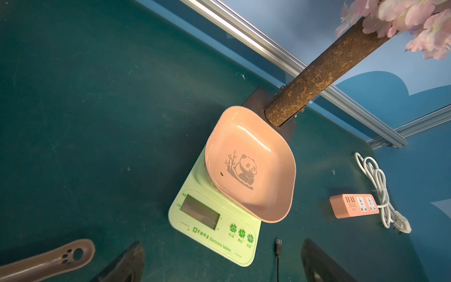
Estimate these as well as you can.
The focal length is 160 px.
**Which way and how far, on each of its three axes, should the hand travel to reach the paw-print handle @ (48,261)? I need it in centimetres.**
Left 14.8 centimetres, down 4.9 centimetres and forward 1.8 centimetres

**Say whether the peach panda tray @ (251,166) is left of the gripper. Reply YES or NO.**
NO

**Tell me how far into the scene the peach panda tray @ (251,166) sits, measured from the camera. I need it in centimetres.**
24.8 centimetres

